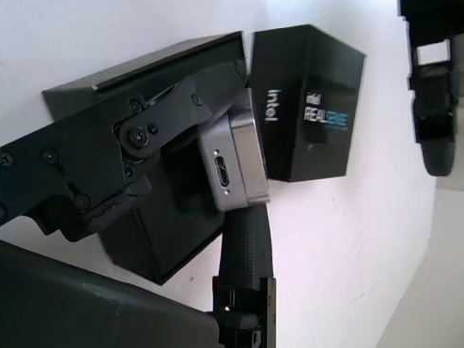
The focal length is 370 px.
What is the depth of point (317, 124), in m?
0.23
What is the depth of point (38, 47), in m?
0.15
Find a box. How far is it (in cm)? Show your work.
Location: (306, 73)
Edges: (297, 180), (311, 27)
Size in pixels = √((311 − 297)² + (180 − 27)²) = 154 px
True size ≈ 8.7 cm
Distance from the camera = focal length × true size ÷ size in pixels = 370 × 8.7 ÷ 154 = 20.9 cm
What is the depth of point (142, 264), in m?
0.17
